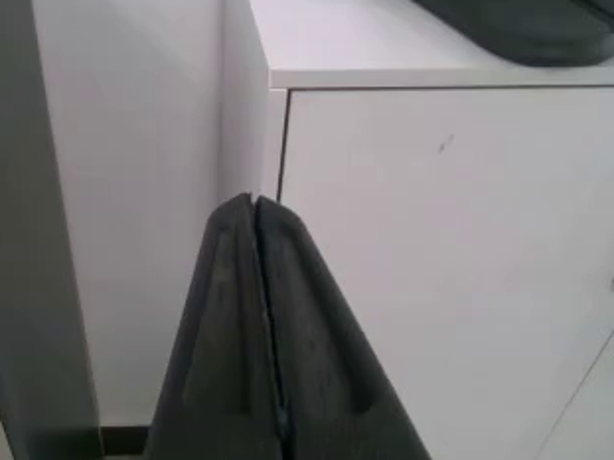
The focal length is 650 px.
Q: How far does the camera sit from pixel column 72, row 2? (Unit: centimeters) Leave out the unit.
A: 44.6
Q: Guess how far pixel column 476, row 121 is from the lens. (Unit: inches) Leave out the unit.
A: 11.8
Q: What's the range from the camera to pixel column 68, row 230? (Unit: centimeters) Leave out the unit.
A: 59.4
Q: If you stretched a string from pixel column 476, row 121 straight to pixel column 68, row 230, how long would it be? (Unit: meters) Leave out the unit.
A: 0.424
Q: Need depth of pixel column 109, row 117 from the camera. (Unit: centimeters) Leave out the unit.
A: 51.7
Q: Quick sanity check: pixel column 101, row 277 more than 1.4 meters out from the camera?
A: no
